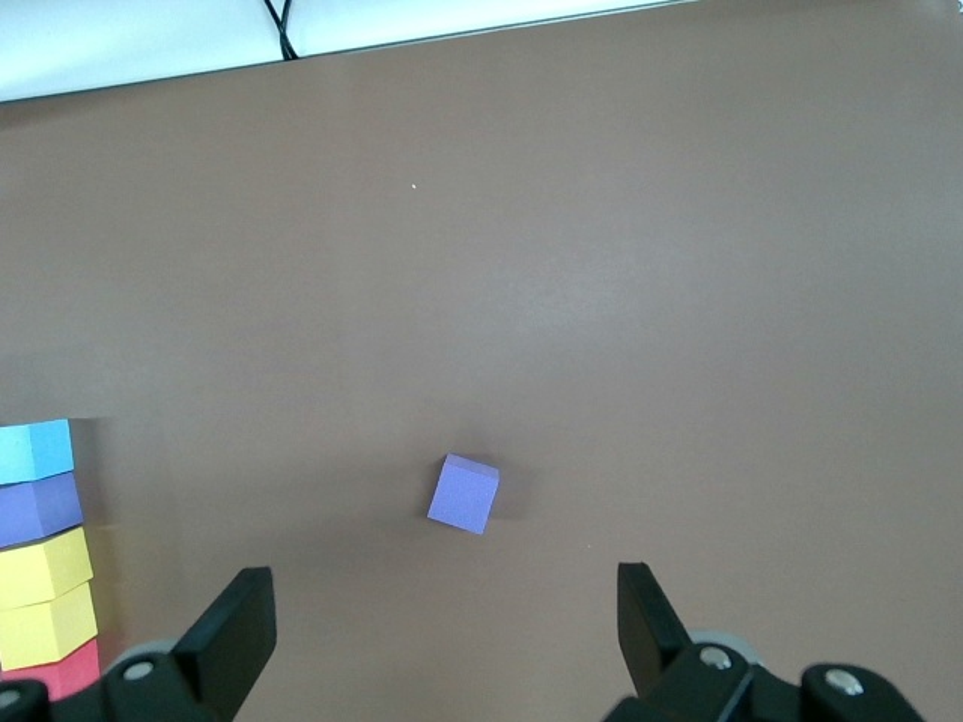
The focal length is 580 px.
Ignoring sideways offset, the purple block seen at (x=467, y=489) is ahead of the fingertips along the gripper's axis by 42 centimeters.
